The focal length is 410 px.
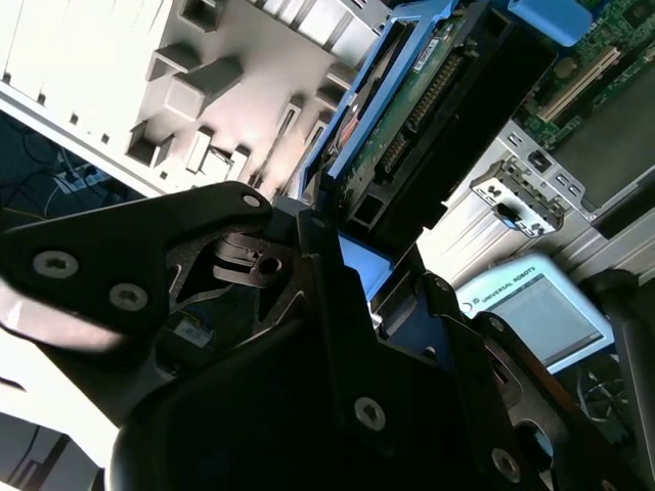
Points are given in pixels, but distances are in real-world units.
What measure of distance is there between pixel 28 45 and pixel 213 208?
0.495 m

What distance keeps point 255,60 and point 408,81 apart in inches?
13.26

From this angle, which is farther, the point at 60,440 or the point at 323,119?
the point at 60,440

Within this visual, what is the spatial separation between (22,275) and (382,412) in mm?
64

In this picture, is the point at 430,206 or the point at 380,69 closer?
the point at 430,206

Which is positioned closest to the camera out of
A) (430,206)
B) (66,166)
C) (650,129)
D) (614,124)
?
(430,206)

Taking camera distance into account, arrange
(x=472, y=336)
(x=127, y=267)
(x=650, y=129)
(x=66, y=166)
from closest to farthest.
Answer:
(x=127, y=267) < (x=472, y=336) < (x=650, y=129) < (x=66, y=166)

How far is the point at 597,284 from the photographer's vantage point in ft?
1.834

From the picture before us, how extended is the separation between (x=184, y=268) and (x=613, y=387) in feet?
7.039

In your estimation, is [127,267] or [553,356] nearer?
[127,267]

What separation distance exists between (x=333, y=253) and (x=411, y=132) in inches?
1.97

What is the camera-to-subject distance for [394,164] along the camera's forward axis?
0.132 meters

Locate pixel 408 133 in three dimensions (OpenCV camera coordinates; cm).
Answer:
(2.6, -3.5, 12.8)

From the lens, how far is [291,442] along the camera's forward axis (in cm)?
6.3

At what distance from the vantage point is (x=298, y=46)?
0.419 m

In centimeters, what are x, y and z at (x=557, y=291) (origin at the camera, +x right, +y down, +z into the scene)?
(31.1, 6.4, 54.1)

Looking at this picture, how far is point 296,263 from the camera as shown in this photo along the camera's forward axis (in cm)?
10.7

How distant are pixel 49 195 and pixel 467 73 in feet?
5.596

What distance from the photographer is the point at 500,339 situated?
0.387ft

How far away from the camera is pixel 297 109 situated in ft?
1.416

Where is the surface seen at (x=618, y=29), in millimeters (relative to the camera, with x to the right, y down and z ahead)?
(283, -207, 387)

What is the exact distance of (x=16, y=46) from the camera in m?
0.439

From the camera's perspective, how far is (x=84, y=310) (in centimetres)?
6.4
